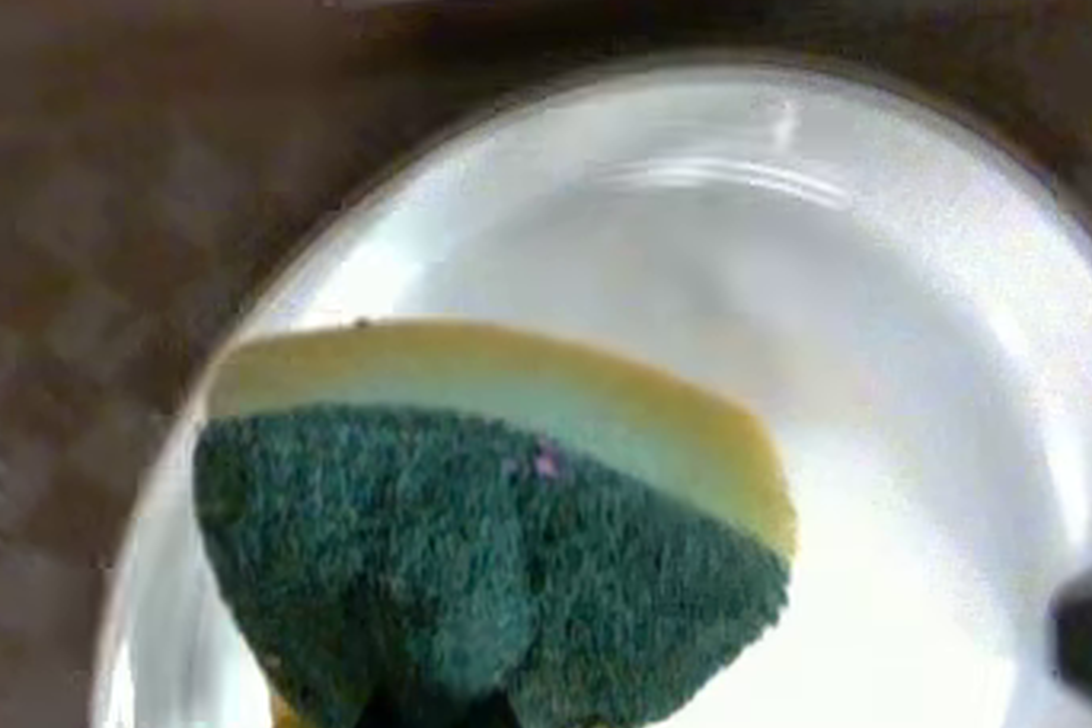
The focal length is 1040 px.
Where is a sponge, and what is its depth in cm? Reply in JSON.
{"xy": [496, 509], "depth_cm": 8.4}
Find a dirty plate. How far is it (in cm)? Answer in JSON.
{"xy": [739, 218], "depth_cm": 17.3}
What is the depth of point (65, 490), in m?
0.156
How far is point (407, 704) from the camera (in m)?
0.084
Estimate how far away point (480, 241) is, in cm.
16.4
